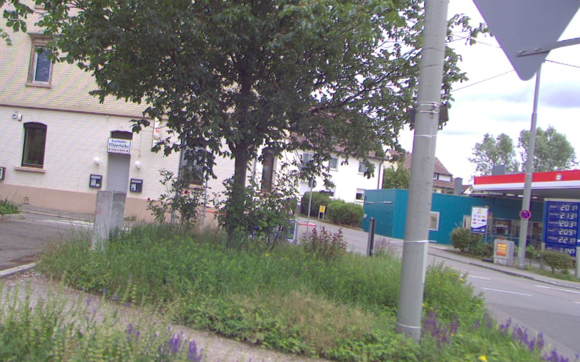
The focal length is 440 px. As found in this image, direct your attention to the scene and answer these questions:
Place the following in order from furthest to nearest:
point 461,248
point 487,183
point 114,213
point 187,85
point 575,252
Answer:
point 487,183
point 461,248
point 575,252
point 187,85
point 114,213

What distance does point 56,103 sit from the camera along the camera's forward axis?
58.3ft

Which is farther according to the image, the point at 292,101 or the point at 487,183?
the point at 487,183

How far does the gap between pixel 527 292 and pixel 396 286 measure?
8530 millimetres

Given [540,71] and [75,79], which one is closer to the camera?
[540,71]

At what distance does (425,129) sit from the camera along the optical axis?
489 cm

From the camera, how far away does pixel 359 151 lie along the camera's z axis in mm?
7335

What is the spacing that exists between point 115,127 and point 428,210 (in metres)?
15.9

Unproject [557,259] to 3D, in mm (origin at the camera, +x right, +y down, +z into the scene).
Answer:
(11586, 3307, 20462)

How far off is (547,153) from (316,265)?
45.8 m

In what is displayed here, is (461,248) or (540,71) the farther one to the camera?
(461,248)

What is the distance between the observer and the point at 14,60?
17.9 metres

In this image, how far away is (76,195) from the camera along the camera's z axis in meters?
17.7

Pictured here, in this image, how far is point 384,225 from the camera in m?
35.7

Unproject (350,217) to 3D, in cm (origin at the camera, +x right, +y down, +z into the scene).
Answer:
(452, 270, 3409)

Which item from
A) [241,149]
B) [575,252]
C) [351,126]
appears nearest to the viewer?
[351,126]

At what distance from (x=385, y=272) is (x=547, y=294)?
8.74 metres

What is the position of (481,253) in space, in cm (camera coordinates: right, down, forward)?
(986, 365, 2393)

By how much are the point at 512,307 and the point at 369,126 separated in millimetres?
4900

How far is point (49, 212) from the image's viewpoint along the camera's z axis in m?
16.1

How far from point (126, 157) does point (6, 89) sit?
5923mm

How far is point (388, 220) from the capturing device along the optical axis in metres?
35.1

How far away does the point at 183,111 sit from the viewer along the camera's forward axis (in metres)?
8.02
